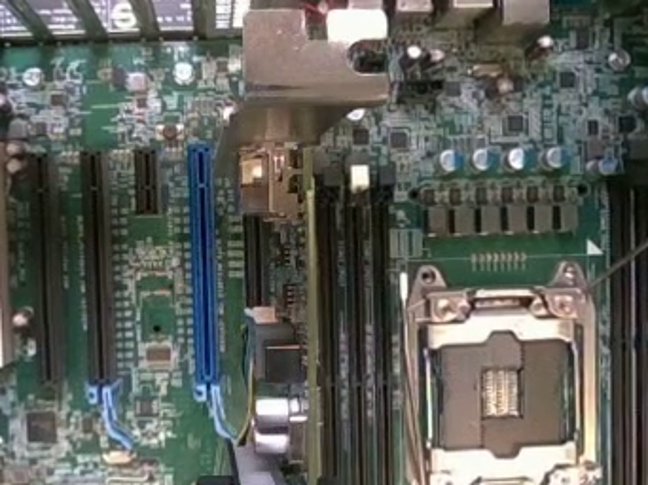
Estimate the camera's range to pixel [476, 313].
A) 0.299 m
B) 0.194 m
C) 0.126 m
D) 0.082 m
A
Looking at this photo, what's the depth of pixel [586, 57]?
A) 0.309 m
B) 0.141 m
A
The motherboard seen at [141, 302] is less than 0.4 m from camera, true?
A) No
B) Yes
B
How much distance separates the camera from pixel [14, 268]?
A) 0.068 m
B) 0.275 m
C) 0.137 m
B
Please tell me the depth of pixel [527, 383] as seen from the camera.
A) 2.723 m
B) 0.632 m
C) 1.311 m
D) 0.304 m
D
